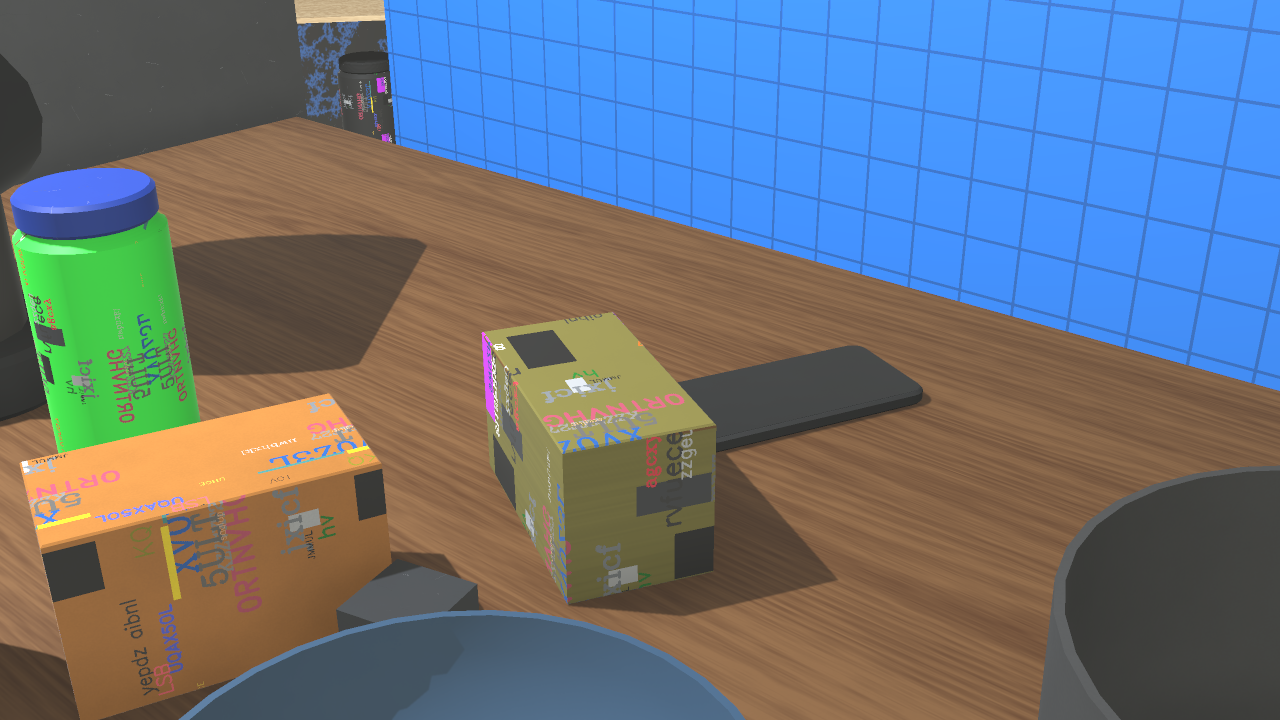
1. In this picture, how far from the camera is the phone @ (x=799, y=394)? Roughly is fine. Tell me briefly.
It's roughly 28 inches from the lens.
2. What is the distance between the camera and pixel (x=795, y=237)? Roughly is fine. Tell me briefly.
Close to 43 inches.
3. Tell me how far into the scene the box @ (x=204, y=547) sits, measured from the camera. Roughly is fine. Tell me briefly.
Roughly 19 inches.
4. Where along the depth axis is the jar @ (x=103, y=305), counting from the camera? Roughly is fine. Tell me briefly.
Depth: 23 inches.
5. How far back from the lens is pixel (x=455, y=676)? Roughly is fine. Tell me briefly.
Roughly 18 inches from the viewpoint.
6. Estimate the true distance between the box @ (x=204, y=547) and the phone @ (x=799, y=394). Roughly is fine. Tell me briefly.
Looks like 13 inches.
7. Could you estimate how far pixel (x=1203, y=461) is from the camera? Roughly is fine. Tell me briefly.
Close to 26 inches.
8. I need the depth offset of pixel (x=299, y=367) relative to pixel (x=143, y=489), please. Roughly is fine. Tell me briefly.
11 inches more distance.
